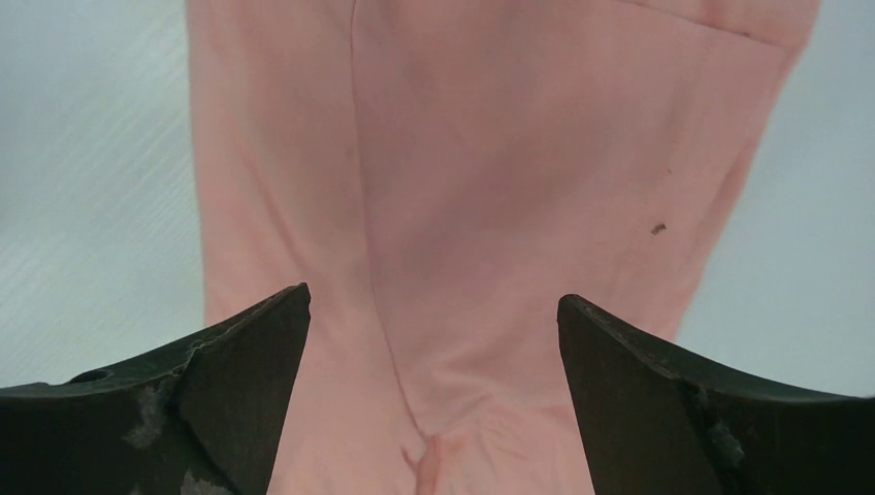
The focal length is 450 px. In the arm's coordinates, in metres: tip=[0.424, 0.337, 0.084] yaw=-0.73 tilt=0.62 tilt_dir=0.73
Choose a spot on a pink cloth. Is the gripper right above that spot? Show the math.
Pink cloth: at (475, 157)
Going straight down, the gripper lands at: (424, 252)
Error right in the image ≈ 0.022 m
Error up in the image ≈ 0.044 m
Image right, in the arm's axes = (cos(yaw), sin(yaw)) = (cos(-0.73), sin(-0.73)) = (0.745, -0.667)
Image up, in the arm's axes = (-sin(yaw), cos(yaw)) = (0.667, 0.745)
Move = error right * image right + error up * image up = 0.022 * (0.745, -0.667) + 0.044 * (0.667, 0.745) = (0.046, 0.018) m
New position = tip + move = (0.424, 0.337) + (0.046, 0.018) = (0.470, 0.355) m
Length of the move = sqrt(0.046^2 + 0.018^2) = 0.049 m
Lined up (within 0.02 m)? 0.049 >= 0.02, so no
